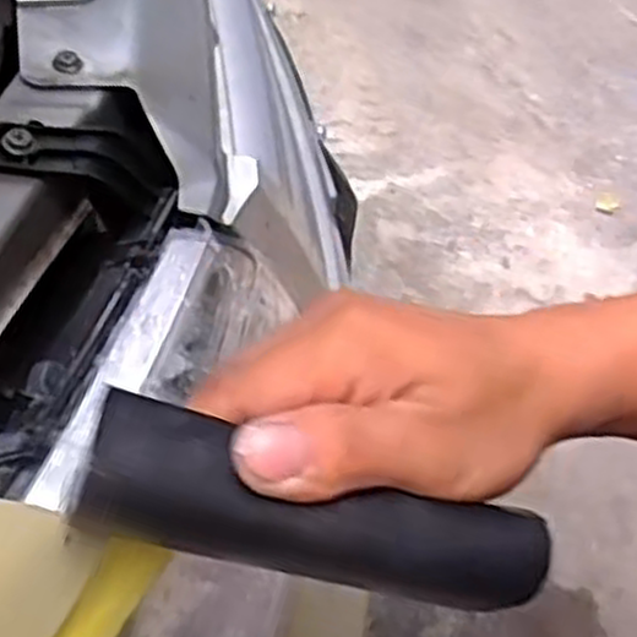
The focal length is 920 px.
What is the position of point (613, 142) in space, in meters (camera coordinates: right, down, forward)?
(0.647, -0.386, 2.018)

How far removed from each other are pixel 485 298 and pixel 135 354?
143.0 centimetres

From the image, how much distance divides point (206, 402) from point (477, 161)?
71.87 inches

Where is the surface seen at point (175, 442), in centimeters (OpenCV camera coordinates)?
(-3.9, 3.4, 25.2)

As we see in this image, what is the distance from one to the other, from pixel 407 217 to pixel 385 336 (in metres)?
1.623

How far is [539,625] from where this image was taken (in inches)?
53.80

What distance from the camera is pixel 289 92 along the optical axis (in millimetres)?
894

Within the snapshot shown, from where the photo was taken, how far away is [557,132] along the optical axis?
2.075 metres

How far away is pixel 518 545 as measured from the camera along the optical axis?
0.894ft

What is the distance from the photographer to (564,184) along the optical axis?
195.3 cm

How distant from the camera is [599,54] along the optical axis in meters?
2.191

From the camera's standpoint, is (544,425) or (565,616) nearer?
(544,425)

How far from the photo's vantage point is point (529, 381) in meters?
0.278

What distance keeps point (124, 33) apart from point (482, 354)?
29.4 centimetres

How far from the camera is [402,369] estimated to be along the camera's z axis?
266 millimetres

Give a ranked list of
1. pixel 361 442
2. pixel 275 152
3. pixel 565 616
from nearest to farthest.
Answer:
pixel 361 442 → pixel 275 152 → pixel 565 616

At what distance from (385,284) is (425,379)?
1.494m

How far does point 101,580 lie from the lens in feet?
0.953

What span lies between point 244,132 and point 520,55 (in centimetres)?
161.8

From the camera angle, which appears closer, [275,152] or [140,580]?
[140,580]

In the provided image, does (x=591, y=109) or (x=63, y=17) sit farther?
(x=591, y=109)

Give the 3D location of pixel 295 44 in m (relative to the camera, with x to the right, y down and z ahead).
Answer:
(-0.055, -0.662, 2.212)

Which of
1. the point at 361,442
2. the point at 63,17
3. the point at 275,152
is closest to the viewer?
the point at 361,442
